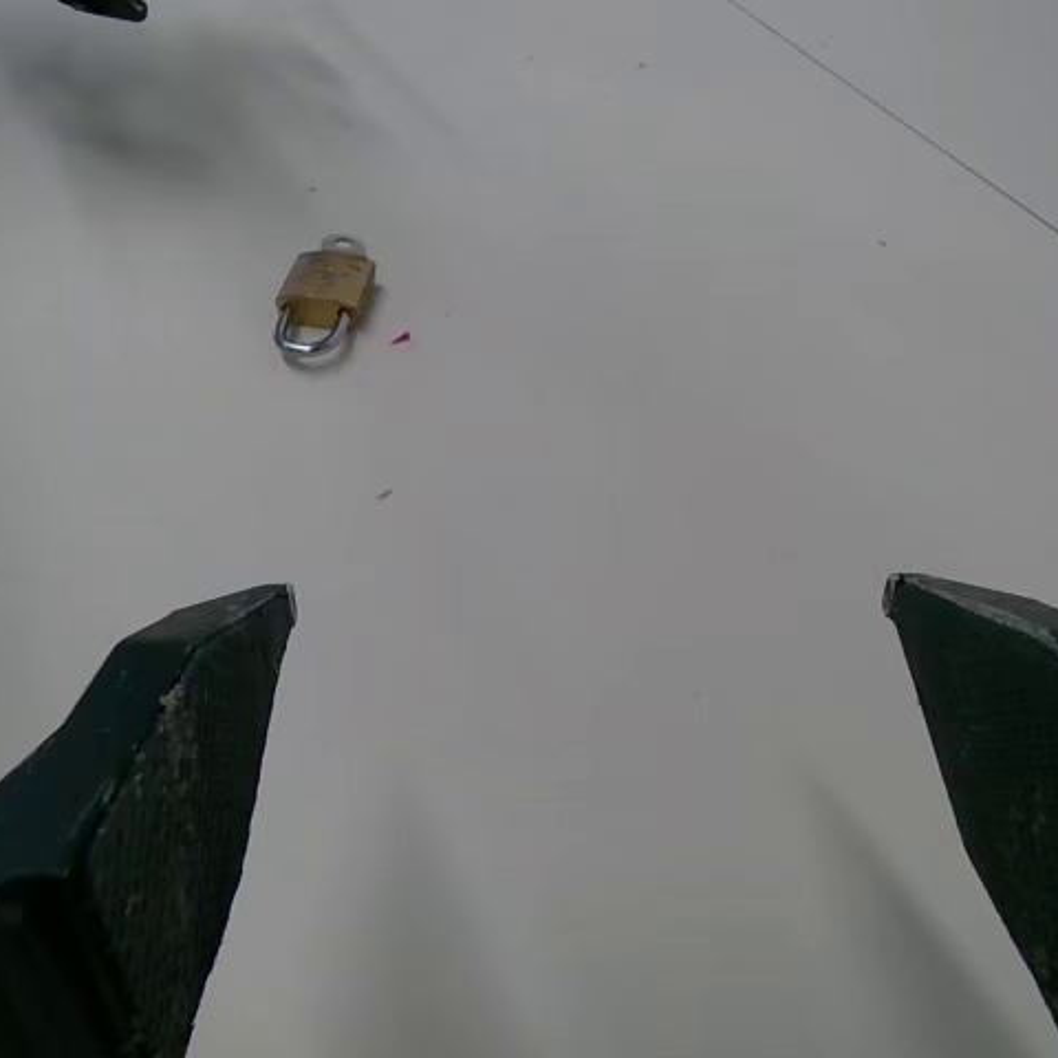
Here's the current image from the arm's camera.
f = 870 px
(1) How wide does the brass padlock measure? (Unit: millimetres) Digits only.
Solution: 24
(2) Give me the depth of the brass padlock. (Unit: millimetres) Digits only.
Solution: 235
